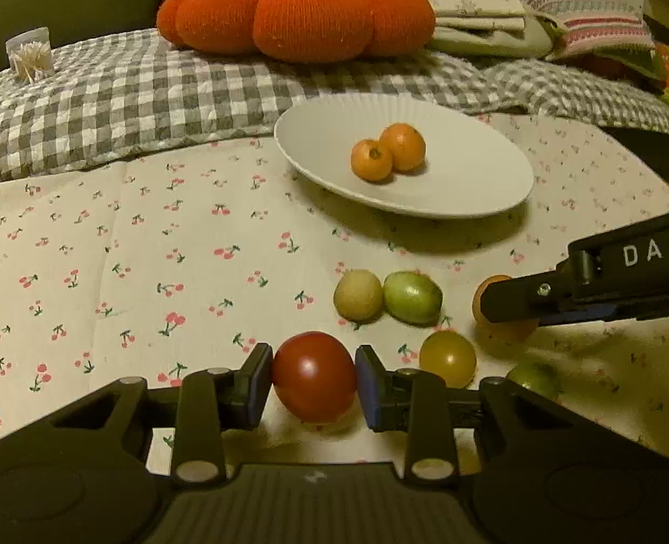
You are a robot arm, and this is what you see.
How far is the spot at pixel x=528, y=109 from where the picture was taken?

Around 0.435 m.

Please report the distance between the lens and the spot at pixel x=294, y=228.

Around 0.270 m.

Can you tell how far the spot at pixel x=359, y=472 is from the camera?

Around 0.062 m.

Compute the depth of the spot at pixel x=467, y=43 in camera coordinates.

Around 0.556 m.

